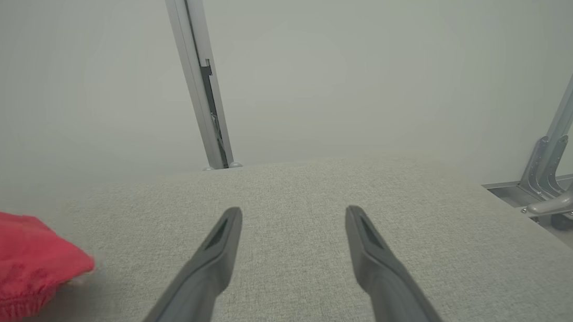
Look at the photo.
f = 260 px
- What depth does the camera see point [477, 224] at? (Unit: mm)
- ~256 millimetres
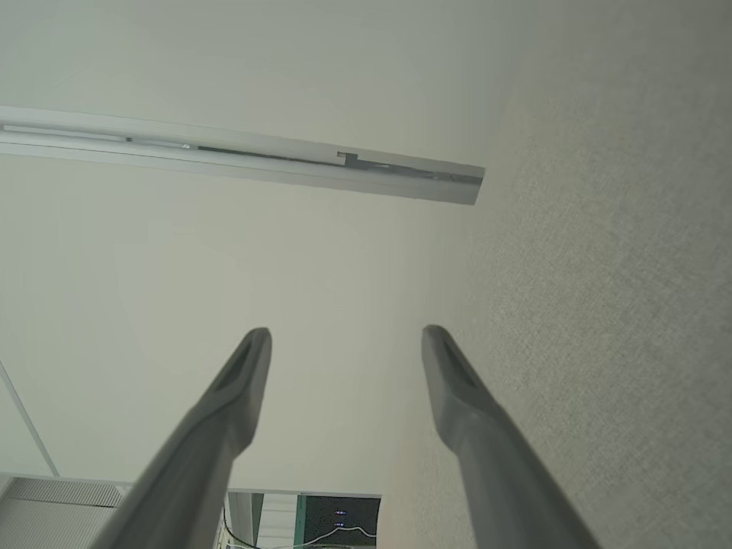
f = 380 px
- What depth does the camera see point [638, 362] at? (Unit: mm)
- ~169 millimetres
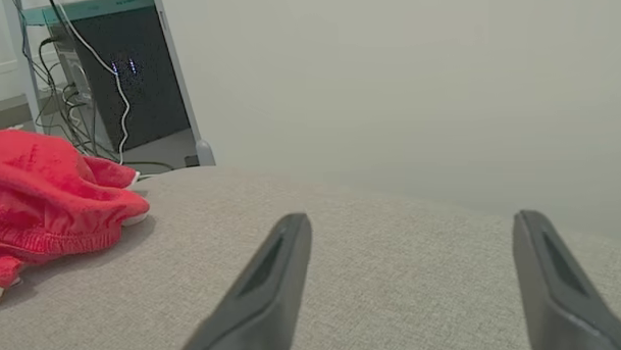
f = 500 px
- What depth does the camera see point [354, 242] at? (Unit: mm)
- ~400 millimetres
